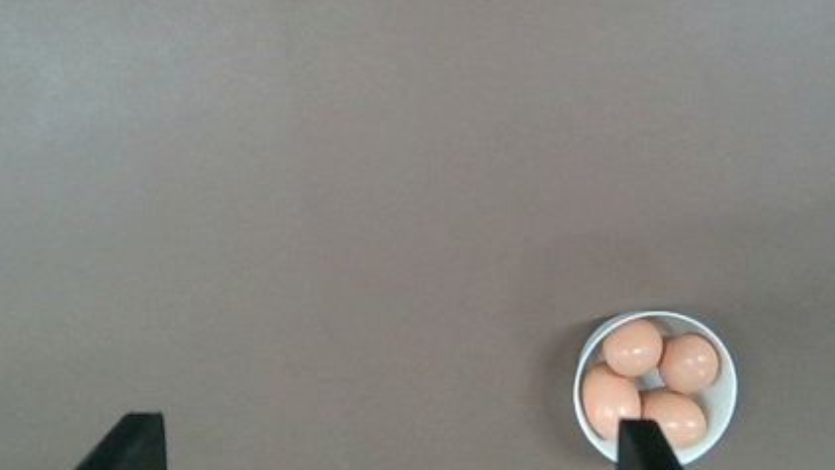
Is the egg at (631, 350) less than 10 centimetres wide?
Answer: Yes
Assuming the camera doesn't move, which way should the egg be pushed sideways so it sits in the horizontal centre of the image?
Answer: Left
